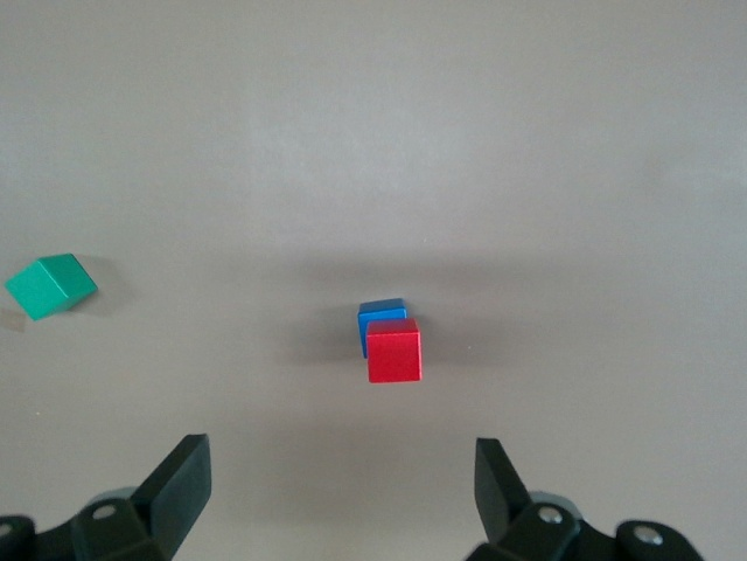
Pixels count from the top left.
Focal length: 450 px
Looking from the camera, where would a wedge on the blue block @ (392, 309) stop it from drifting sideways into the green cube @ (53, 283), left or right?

left

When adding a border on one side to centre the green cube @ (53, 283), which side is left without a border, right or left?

right

